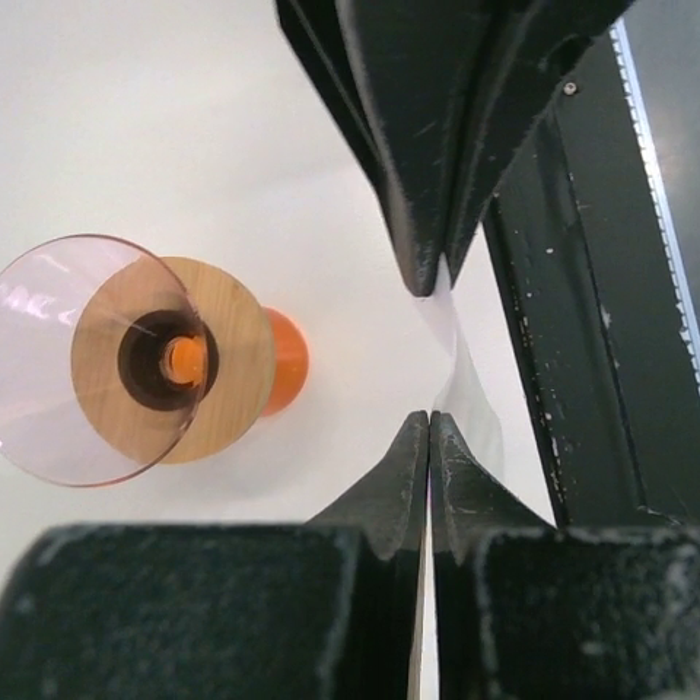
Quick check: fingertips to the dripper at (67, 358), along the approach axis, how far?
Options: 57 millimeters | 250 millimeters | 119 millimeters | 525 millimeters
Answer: 119 millimeters
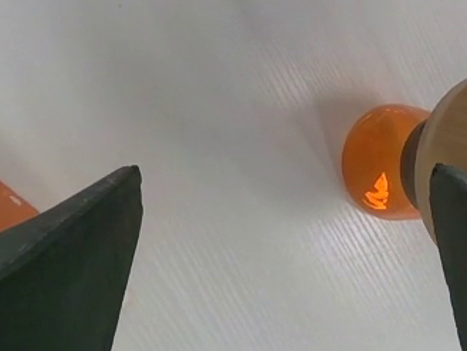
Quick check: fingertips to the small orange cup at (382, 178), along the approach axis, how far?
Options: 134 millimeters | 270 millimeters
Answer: 134 millimeters
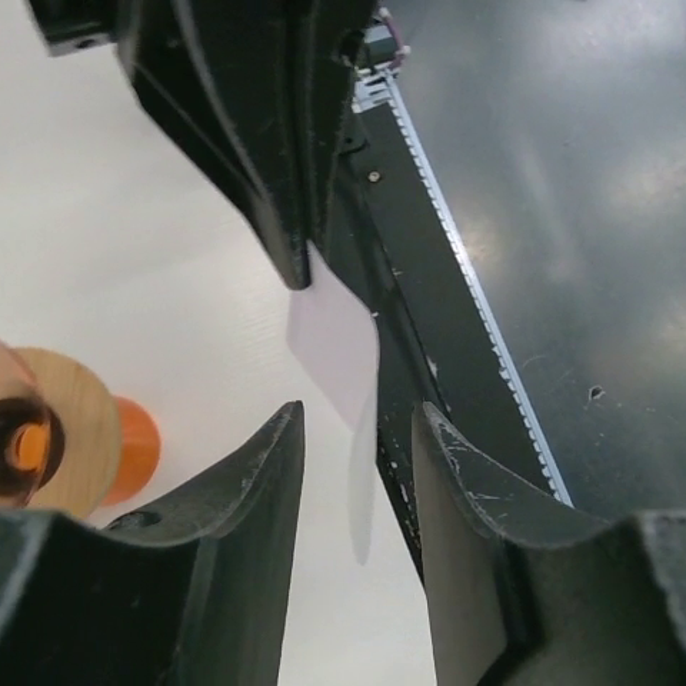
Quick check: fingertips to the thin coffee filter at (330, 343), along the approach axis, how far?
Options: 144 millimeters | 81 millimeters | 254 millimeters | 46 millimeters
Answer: 46 millimeters
